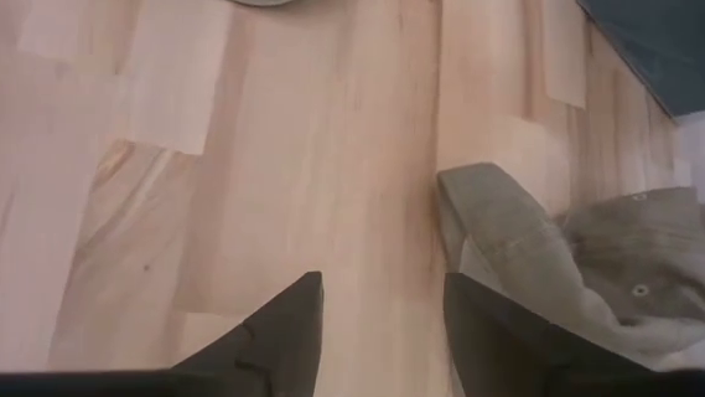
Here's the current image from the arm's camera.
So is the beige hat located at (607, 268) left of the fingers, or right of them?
Looks like right.
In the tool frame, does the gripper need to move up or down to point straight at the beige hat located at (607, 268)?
Go down.
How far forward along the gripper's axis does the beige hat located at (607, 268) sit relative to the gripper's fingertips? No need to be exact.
12 centimetres more.
